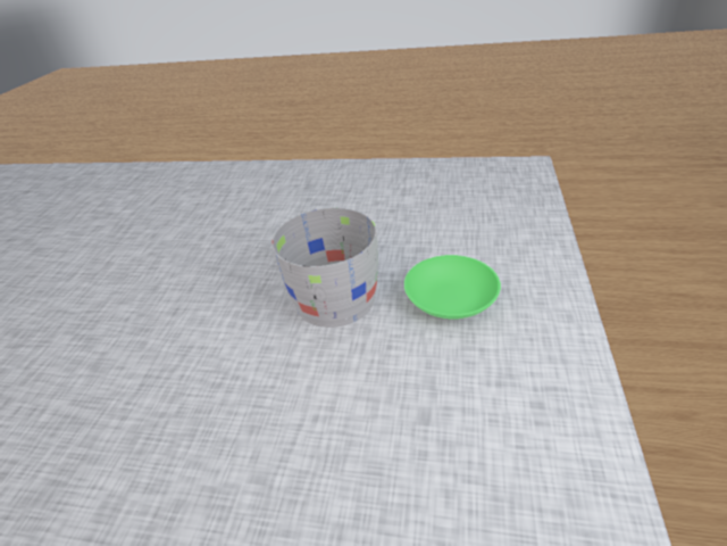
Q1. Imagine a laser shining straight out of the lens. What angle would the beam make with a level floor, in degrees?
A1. 38°

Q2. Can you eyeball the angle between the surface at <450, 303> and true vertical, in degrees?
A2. 90°

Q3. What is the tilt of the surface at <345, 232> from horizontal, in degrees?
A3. 86°

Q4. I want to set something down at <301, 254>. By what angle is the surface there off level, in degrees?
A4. 84°

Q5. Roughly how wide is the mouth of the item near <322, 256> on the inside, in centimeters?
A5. 13 centimeters

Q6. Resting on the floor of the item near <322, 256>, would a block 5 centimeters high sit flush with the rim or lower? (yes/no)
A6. Yes

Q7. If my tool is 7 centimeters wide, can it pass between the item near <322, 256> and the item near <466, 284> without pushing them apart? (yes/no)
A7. No

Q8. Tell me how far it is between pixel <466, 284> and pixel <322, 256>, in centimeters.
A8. 20 centimeters

